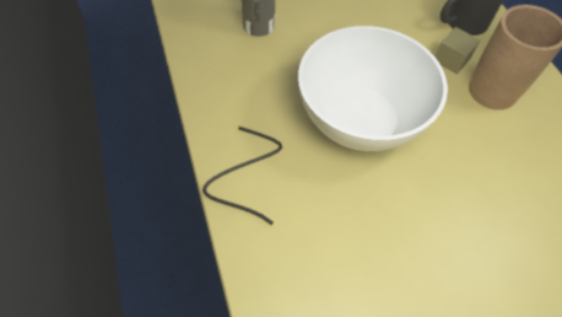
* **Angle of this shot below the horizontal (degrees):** 59 degrees
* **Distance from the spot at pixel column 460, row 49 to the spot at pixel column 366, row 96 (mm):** 153 mm
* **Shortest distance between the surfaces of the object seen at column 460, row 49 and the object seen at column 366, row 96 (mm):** 76 mm
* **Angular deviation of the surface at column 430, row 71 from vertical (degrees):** 11 degrees
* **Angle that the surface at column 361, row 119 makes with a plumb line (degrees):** 90 degrees
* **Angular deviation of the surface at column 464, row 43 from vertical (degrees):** 90 degrees
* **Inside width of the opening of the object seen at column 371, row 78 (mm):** 179 mm
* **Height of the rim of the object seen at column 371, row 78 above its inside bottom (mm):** 82 mm
